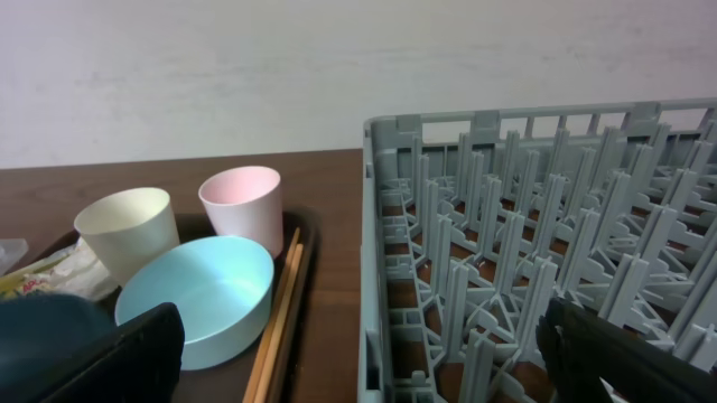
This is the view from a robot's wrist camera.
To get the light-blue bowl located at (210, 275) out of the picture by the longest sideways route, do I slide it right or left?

right

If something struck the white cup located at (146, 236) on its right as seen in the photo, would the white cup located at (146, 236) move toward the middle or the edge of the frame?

the edge

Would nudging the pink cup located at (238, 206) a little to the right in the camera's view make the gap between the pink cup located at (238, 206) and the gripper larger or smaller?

smaller

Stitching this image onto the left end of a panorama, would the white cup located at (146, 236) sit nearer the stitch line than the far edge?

no

